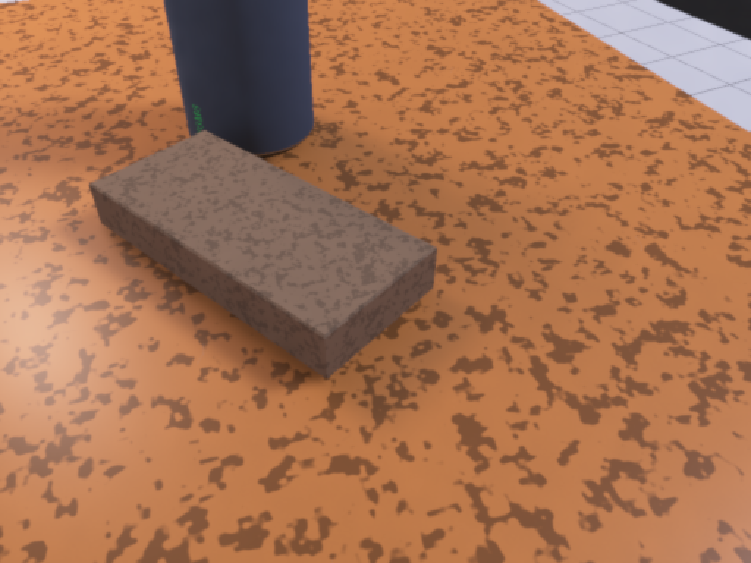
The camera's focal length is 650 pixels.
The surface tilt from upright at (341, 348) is 0 deg.
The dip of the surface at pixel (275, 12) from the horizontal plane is 90 deg.
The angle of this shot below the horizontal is 42 deg.
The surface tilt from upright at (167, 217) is 90 deg.
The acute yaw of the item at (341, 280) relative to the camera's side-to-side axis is 40 deg.
